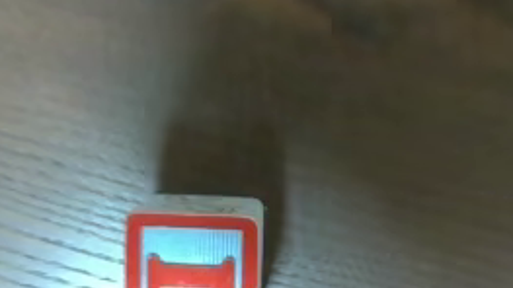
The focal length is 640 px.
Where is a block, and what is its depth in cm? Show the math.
Pixel: (192, 234)
Edges: (126, 267), (260, 273)
Size in pixels = sqrt((260 - 126)**2 + (273 - 267)**2) = 134 px
True size ~ 3.0 cm
Depth = focal length * true size / size in pixels = 640 * 3.0 / 134 = 14.3 cm
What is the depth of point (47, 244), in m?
0.17
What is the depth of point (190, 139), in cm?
16.7
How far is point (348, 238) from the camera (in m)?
0.17
